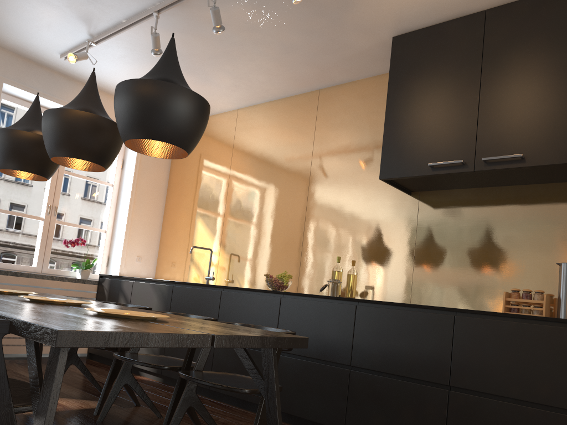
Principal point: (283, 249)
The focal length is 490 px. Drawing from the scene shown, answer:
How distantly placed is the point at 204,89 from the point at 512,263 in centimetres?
324

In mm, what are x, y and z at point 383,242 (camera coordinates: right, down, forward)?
(783, -52, 3837)

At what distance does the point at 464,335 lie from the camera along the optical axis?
2.63m

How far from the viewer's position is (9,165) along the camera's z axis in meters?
2.90

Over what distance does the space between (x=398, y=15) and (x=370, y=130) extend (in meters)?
0.99

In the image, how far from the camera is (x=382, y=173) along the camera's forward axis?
11.1ft

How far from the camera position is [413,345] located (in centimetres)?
281

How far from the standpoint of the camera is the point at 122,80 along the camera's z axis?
4816mm

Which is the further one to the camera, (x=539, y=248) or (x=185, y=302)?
(x=185, y=302)

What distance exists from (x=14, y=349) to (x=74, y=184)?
49.5 metres

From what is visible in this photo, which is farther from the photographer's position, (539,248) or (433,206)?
(433,206)

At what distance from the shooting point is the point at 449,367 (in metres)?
2.66

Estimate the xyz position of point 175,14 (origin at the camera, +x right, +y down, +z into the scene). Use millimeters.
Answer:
(-782, -1705, 3556)

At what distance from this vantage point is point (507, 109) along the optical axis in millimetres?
2902

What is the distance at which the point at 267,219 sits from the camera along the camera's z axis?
15.3 feet

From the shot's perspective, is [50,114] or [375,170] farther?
[375,170]

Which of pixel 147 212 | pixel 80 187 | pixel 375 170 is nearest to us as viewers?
pixel 375 170

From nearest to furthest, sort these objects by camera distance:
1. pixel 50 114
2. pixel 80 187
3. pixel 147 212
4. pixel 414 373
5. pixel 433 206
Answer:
pixel 50 114
pixel 414 373
pixel 433 206
pixel 147 212
pixel 80 187

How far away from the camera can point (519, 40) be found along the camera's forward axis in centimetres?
292

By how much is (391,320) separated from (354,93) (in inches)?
87.2

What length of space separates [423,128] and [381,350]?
1.48 meters

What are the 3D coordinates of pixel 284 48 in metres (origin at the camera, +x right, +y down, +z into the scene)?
(0.01, -1.58, 3.86)

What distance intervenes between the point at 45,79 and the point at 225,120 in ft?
5.85
